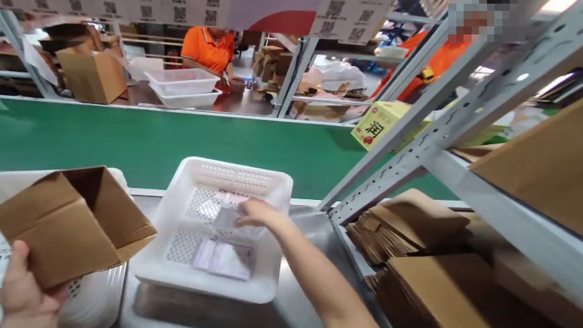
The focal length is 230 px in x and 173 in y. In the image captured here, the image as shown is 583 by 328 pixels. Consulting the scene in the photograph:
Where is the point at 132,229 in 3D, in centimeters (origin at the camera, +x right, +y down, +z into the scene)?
(-22.2, 12.3, 27.1)

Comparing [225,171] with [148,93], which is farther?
[148,93]

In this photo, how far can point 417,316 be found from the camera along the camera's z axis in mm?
589

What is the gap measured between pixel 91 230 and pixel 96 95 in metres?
1.55

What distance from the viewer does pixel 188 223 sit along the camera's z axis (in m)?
0.57

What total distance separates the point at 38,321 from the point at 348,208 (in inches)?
33.35

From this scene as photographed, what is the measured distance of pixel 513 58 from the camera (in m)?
0.54

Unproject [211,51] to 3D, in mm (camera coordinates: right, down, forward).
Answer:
(-566, -1056, 1632)

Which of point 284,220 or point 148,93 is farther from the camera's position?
point 148,93

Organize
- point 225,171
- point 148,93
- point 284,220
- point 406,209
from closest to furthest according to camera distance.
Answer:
point 284,220 → point 225,171 → point 406,209 → point 148,93

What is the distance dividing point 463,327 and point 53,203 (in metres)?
0.77

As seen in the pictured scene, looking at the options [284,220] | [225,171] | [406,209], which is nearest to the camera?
[284,220]

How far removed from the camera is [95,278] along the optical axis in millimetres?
293

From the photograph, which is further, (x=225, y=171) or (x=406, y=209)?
(x=406, y=209)

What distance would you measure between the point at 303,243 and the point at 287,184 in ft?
0.85

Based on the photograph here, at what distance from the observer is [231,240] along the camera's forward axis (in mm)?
582

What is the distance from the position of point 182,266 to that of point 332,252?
534mm

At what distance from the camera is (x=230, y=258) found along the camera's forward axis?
544 mm

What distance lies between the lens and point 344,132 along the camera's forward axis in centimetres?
162.8

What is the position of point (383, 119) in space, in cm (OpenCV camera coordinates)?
(44.6, -30.3, 146.6)

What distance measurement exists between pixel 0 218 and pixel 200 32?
184.4 centimetres

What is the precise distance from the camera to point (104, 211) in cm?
26.6

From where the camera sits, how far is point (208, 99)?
1.47 metres
